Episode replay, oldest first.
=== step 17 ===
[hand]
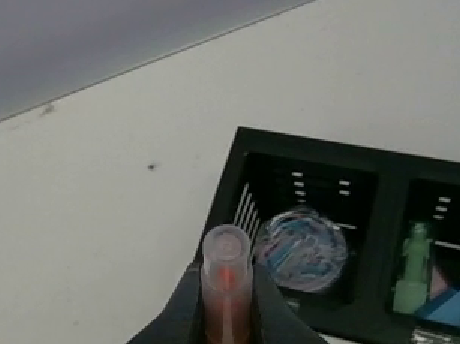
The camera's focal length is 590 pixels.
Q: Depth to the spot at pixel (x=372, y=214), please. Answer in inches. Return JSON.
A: {"answer_in": 12.2}
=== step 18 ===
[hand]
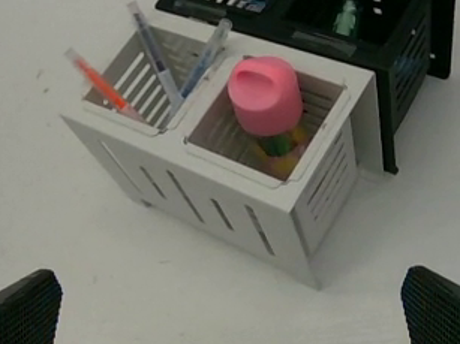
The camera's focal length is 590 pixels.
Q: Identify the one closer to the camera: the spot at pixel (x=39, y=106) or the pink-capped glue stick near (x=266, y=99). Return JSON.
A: {"answer": "pink-capped glue stick near (x=266, y=99)"}
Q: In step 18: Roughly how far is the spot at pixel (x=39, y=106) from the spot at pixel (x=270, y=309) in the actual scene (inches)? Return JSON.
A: {"answer_in": 13.1}
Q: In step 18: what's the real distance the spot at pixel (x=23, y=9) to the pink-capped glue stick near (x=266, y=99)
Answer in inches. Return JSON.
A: {"answer_in": 18.4}
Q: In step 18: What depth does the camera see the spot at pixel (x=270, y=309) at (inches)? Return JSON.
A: {"answer_in": 17.2}
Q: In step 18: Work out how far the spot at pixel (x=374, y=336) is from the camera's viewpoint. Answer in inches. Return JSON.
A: {"answer_in": 16.0}
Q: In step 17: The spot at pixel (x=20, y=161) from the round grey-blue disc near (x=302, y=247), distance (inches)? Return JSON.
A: {"answer_in": 11.4}
